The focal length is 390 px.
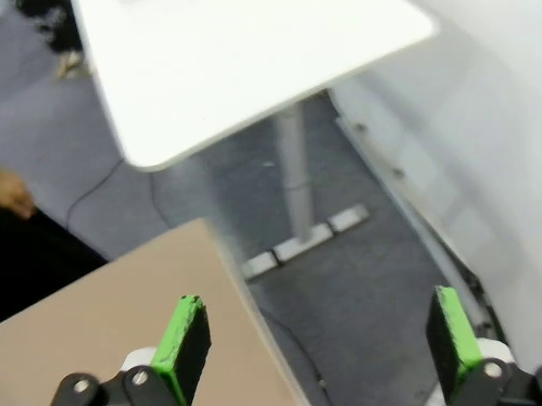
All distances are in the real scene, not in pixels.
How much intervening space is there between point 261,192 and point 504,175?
85.2cm

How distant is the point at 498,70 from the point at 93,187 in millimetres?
1505

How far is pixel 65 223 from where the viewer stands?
1.517 metres

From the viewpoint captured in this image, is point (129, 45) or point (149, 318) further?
point (129, 45)

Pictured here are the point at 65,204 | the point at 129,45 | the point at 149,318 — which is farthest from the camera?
the point at 65,204

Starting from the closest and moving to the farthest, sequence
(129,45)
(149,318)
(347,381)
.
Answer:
(149,318)
(129,45)
(347,381)

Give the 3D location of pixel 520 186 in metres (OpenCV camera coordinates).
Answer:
(0.516, -0.034, 0.703)

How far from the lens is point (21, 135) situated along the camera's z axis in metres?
1.830

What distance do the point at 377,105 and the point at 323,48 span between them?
0.667 metres

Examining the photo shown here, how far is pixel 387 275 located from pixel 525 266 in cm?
49.4

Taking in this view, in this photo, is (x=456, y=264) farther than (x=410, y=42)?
Yes

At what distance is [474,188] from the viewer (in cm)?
87.9

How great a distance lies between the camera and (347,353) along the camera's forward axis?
111.4 cm

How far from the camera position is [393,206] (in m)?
1.333

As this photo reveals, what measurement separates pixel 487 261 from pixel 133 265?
2.957 feet

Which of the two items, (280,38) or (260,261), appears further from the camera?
(260,261)

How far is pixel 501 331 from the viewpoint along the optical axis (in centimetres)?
99.7

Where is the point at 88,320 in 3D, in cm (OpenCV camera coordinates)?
(-21.8, 14.1, 42.2)

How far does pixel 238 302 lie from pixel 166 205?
1.054 metres

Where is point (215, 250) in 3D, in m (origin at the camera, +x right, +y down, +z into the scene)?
(-0.065, 0.055, 0.455)

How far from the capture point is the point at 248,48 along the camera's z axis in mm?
566

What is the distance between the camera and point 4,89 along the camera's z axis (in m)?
2.045

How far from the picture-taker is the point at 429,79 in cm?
85.3
